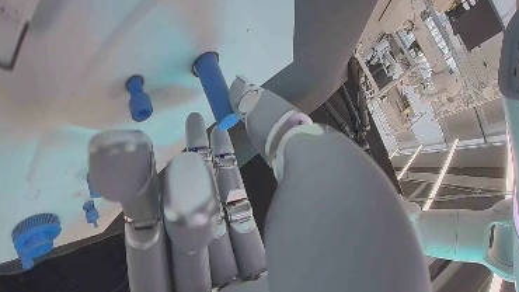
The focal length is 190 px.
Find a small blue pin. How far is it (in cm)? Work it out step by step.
Pixel: (135, 98)
Endpoints: (134, 74), (143, 121)
Span in the image = sqrt((143 - 134)**2 + (121 - 74)**2) = 48 px
Real span ~ 2.4 cm
Distance = focal length * real span / span in the image = 190 * 2.4 / 48 = 9.5 cm
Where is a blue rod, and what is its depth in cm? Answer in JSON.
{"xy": [213, 91], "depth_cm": 11.4}
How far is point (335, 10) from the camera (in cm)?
17.8
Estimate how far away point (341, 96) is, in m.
0.67
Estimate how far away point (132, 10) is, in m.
0.06
